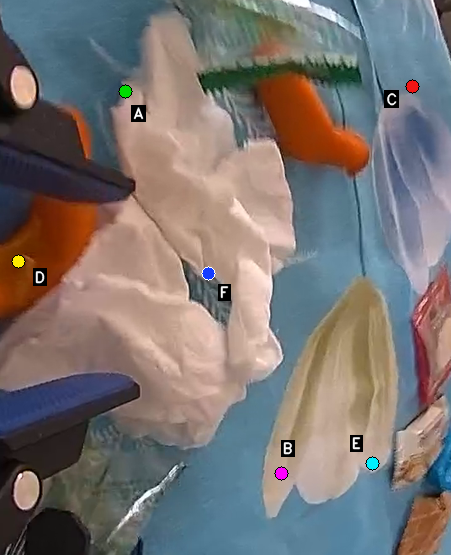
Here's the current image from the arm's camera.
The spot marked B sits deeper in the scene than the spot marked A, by 79 millimetres.
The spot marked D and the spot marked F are 60 millimetres apart.
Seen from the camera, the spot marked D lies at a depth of 128 millimetres.
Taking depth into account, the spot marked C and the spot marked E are 216 millimetres apart.
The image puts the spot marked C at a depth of 253 millimetres.
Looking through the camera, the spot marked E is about 283 millimetres away.
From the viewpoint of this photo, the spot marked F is 164 millimetres away.
